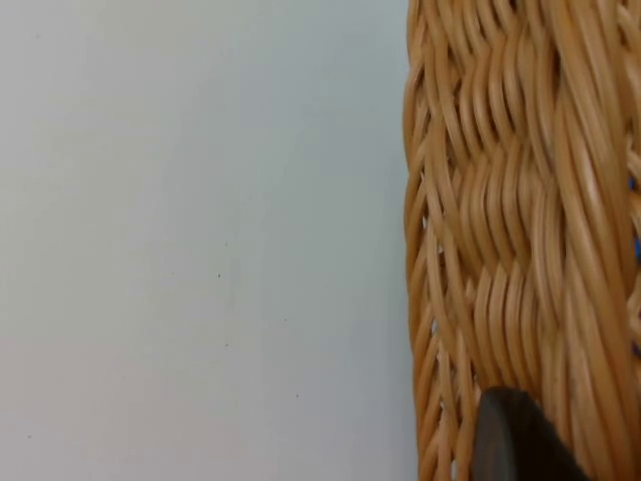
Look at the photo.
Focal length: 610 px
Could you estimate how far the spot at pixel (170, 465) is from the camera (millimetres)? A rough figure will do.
About 256 mm
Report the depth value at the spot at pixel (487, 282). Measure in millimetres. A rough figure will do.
About 122 mm
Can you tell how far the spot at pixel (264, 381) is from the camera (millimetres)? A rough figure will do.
About 286 mm
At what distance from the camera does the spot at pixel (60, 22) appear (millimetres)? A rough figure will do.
About 265 mm
